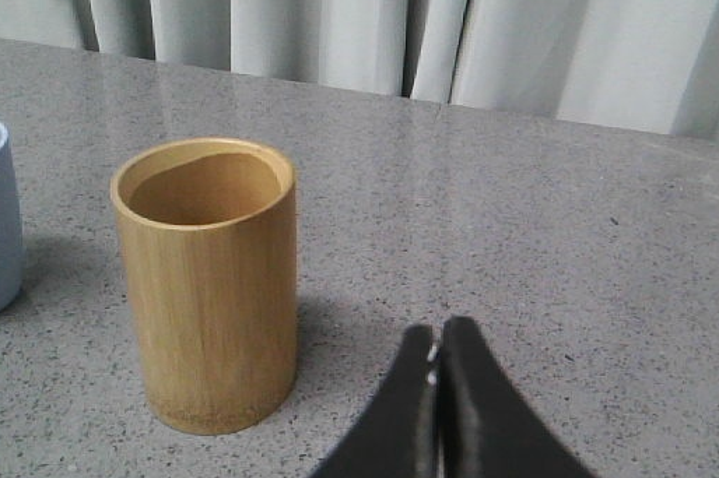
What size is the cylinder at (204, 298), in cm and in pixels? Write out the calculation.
Actual size: about 14.7 cm
Endpoints: (201, 138), (208, 433)
Apparent size = sqrt((208 - 201)^2 + (433 - 138)^2) = 295 px
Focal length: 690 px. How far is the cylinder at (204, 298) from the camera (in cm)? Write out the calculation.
Depth = focal length * actual size / apparent size = 690 * 14.7 / 295 = 34.4 cm
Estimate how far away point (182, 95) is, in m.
0.68
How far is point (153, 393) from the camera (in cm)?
34.6
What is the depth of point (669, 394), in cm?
40.6
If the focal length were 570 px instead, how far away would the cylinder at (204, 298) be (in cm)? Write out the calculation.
Depth = focal length * actual size / apparent size = 570 * 14.7 / 295 = 28.4 cm
